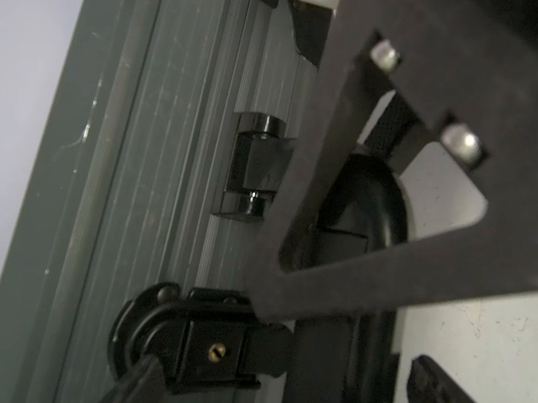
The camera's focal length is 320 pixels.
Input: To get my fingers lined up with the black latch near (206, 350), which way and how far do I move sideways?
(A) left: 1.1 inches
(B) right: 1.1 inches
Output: A
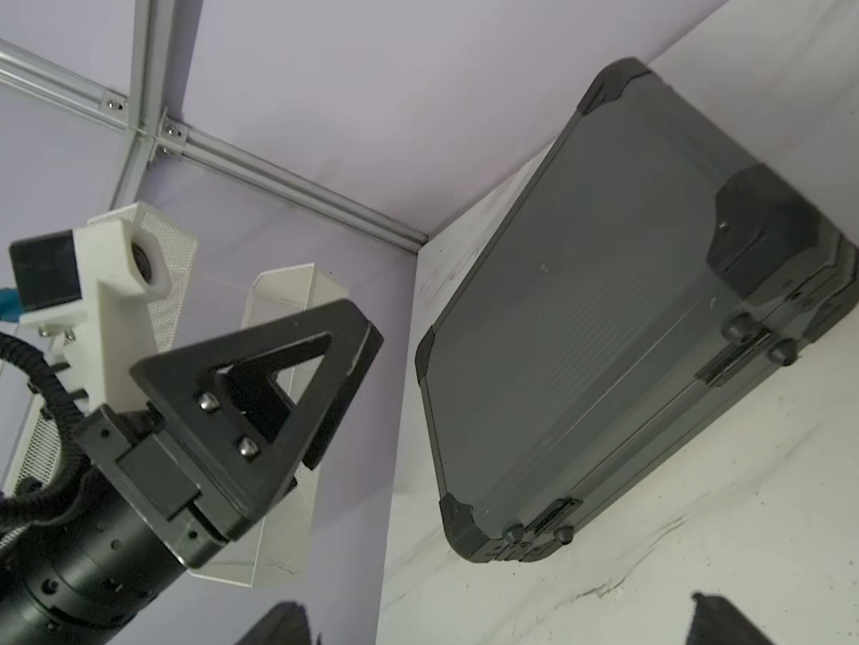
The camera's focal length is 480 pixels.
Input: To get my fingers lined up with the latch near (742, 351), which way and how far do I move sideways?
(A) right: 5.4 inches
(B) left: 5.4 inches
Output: A
